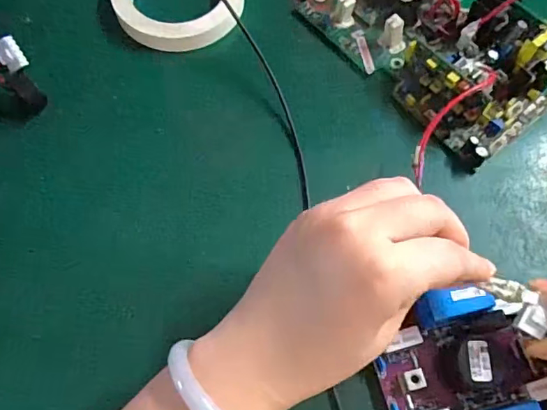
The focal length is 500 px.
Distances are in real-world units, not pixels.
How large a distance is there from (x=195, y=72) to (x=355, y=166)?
153 millimetres

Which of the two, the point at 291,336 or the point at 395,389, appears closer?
the point at 291,336

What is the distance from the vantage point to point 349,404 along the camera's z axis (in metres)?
0.287

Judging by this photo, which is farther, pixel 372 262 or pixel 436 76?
pixel 436 76

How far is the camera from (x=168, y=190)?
443mm

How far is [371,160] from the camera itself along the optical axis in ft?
1.158

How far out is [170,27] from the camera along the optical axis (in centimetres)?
38.1

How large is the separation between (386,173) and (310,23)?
0.465 ft

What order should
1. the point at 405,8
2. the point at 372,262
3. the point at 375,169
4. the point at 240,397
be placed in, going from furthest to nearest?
the point at 405,8
the point at 375,169
the point at 240,397
the point at 372,262

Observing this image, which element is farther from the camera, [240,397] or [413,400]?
[413,400]

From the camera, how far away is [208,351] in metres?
0.232

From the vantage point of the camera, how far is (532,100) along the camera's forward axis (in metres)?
0.365

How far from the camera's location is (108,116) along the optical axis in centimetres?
40.4

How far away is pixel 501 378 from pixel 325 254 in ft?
0.495

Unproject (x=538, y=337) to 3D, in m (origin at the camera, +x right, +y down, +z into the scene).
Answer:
(0.129, 0.065, 0.247)

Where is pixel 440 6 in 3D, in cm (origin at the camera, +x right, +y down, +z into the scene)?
(12.7, -15.1, 37.9)

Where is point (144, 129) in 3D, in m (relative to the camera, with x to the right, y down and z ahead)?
(-0.107, -0.063, 0.416)

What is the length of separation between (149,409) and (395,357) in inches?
5.57

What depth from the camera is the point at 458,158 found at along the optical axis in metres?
0.354

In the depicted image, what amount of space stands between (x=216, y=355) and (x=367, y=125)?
209 mm

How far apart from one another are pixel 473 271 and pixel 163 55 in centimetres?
28.7

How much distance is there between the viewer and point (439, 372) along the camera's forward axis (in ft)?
0.946

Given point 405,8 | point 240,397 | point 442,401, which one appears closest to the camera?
point 240,397
